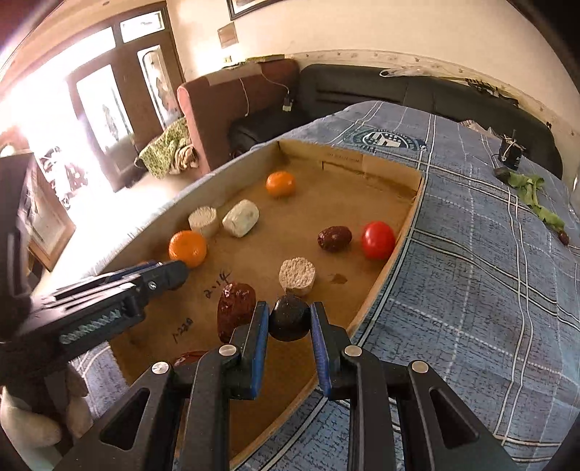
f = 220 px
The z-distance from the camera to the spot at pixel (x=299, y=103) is 135 centimetres.
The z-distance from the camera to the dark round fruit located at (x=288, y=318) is 11 centimetres.
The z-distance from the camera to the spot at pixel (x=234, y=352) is 8 centimetres.
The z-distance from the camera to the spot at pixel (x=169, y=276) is 14 centimetres.
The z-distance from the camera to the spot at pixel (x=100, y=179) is 211 centimetres.
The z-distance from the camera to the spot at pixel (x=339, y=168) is 26 centimetres.
